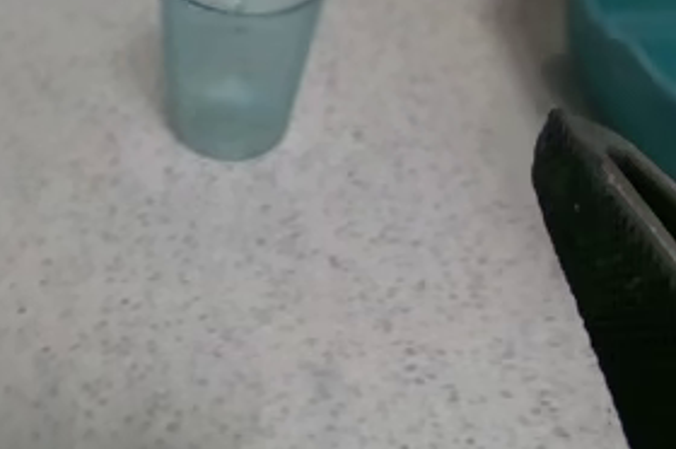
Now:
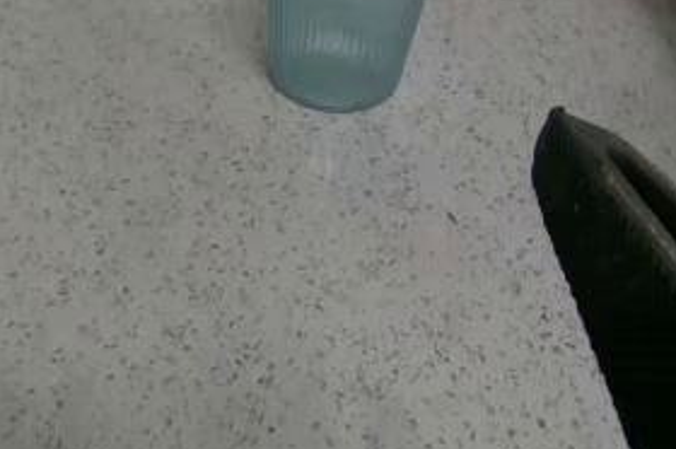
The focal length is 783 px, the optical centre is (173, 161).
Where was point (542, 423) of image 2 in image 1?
[404, 448]
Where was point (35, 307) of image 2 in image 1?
out of view
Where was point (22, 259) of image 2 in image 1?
out of view
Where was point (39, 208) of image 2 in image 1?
out of view
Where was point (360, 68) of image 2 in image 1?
[251, 123]
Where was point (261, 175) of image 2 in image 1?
[165, 227]
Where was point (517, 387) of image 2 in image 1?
[385, 417]
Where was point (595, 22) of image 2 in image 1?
[460, 59]
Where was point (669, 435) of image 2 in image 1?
on the gripper
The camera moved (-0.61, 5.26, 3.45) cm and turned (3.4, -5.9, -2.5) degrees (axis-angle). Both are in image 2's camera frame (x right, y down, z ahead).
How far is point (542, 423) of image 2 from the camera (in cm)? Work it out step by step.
Match in image 1: (404, 448)
Lens distortion: small
Without the rotation = (404, 448) rotated by (-3.4, 5.9, 2.5) degrees = (487, 526)
Disparity in y = 526 − 423 = 103 px
Pixels from centre = 526 − 161 = 365 px
Depth = (focal length × move down − pixels from centre × move ahead) / disparity = (783 × 5.26 − 365 × 3.45) / 103 = (4118.58 − 1259.25) / 103 = 2859.33 / 103 = 27.8 cm
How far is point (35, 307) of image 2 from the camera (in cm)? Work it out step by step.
Match in image 1: out of view, so can't triangulate
Estimated depth ≈ 31.9 cm
